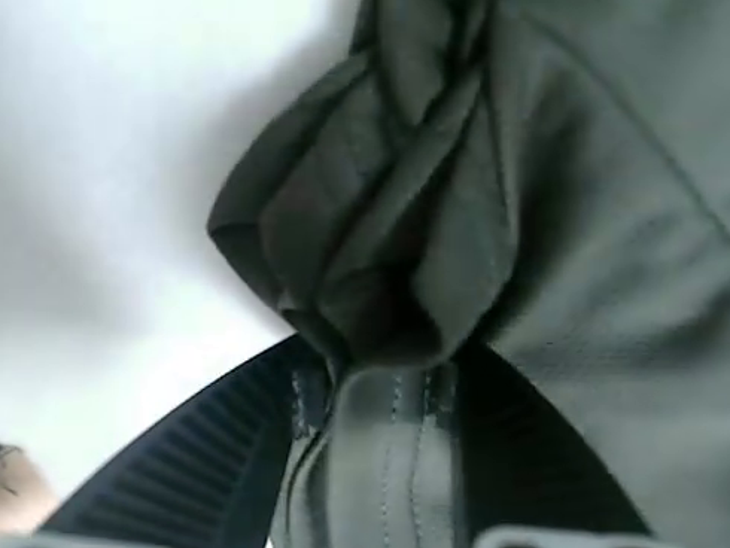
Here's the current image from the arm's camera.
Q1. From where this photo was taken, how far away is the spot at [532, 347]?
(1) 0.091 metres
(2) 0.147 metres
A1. (2)

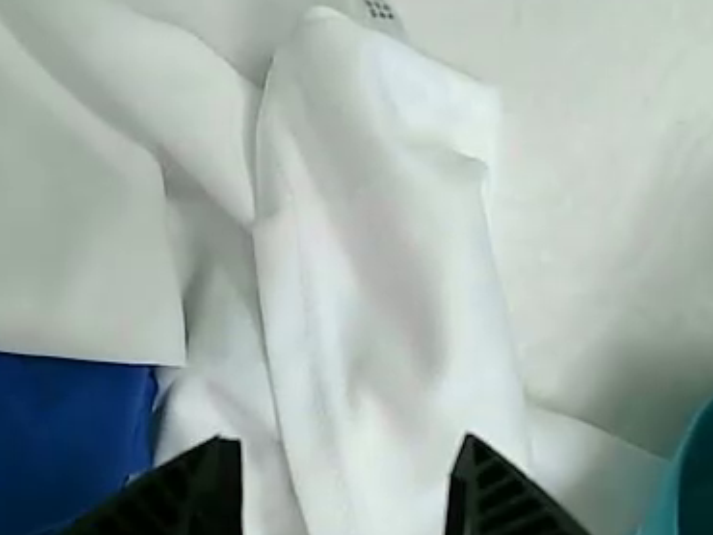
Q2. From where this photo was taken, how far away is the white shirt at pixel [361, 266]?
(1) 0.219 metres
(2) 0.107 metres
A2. (1)

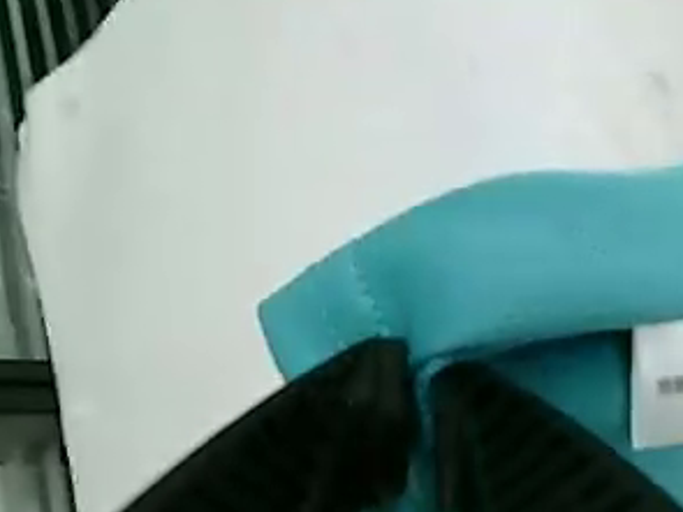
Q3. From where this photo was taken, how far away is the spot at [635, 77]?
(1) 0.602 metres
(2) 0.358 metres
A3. (2)

